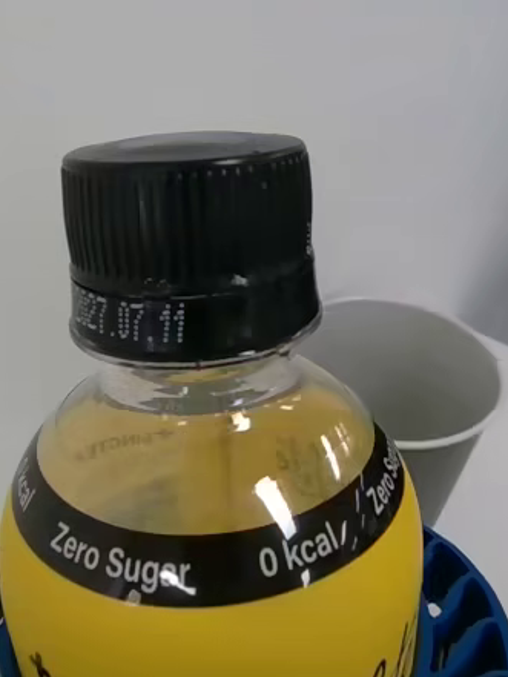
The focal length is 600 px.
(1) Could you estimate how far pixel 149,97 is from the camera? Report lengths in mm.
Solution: 373 mm.
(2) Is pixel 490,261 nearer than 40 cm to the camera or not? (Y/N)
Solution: N
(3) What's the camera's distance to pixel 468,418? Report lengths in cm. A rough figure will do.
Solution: Pixel 468,418 sits about 56 cm away.
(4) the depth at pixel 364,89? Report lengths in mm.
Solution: 533 mm from the camera.
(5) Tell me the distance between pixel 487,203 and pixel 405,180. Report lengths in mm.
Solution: Best guess: 220 mm.
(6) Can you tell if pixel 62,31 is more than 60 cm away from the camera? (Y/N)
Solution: N
